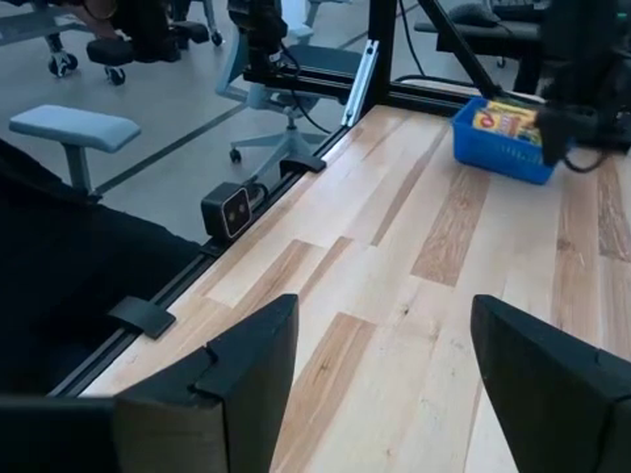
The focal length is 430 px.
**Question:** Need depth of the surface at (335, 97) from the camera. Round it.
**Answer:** The depth is 81 cm.

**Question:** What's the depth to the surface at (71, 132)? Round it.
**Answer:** It's about 75 cm away.

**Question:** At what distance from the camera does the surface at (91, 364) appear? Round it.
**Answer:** It's roughly 35 cm from the lens.

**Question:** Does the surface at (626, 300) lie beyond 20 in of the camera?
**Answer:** nope

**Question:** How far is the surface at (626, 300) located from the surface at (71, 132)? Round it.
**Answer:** Somewhere around 83 cm.

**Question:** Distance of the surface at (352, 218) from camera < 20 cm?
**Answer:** nope

